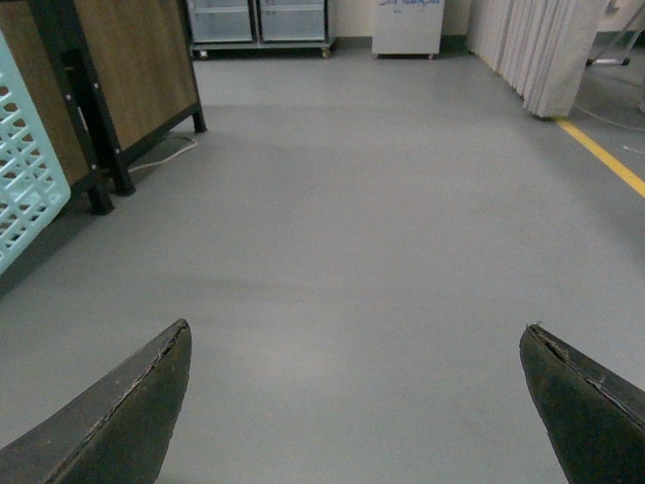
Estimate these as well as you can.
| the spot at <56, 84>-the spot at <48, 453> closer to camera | spot at <48, 453> |
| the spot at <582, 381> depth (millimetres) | 78 |
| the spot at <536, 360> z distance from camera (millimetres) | 92 |
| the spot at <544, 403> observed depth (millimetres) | 89 |
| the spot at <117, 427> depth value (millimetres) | 69 |
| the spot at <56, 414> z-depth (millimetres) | 66 |
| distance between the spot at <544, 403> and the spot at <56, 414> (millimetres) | 97 |
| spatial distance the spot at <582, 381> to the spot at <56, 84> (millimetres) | 1328 |
